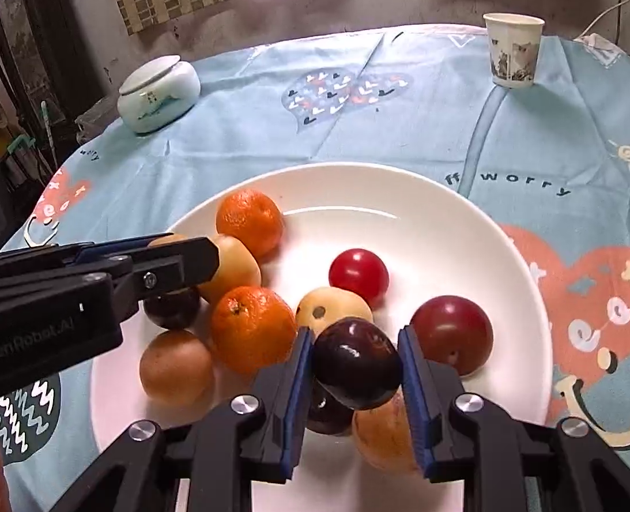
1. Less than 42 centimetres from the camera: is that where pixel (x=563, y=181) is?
yep
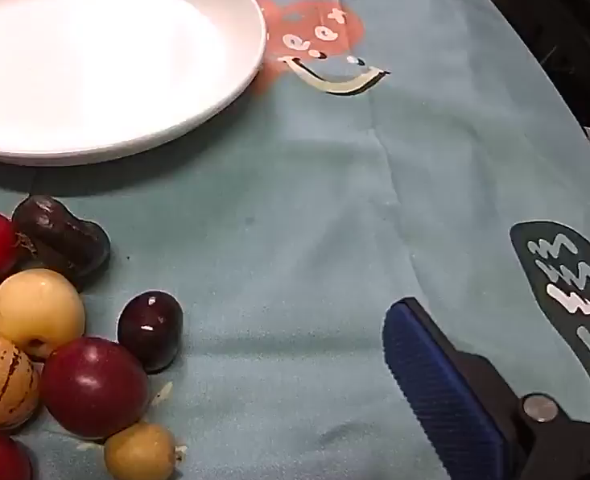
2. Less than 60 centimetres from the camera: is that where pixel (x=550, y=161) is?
yep
